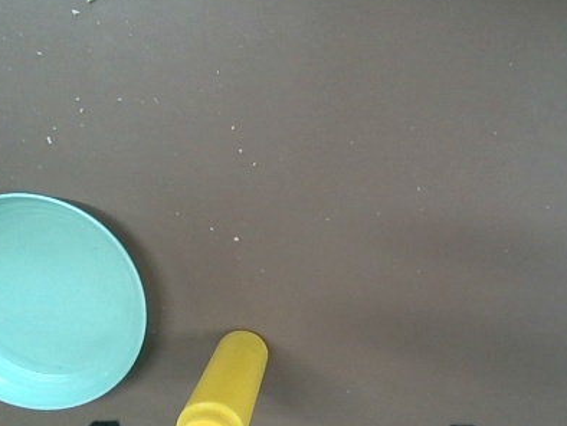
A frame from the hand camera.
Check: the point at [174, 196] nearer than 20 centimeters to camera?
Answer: nope
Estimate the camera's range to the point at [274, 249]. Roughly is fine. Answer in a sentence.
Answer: From the viewpoint of this photo, the point at [274, 249] is 0.49 meters away.
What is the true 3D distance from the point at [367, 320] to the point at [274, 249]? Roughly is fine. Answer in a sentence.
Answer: From the point at [367, 320] to the point at [274, 249] it is 0.10 meters.
